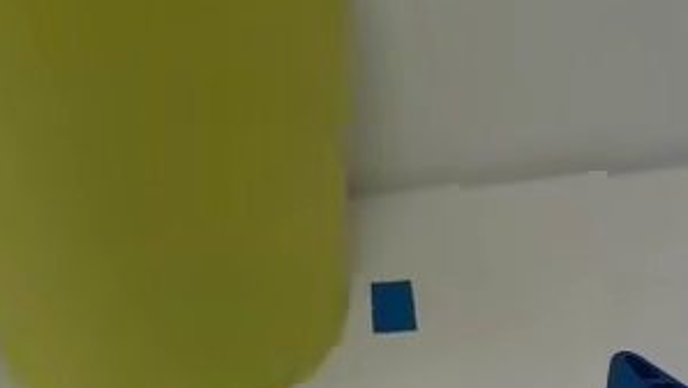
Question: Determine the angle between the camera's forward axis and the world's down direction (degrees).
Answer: 60

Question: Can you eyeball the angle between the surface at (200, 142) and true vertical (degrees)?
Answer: 5

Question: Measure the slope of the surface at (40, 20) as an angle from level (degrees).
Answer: 85

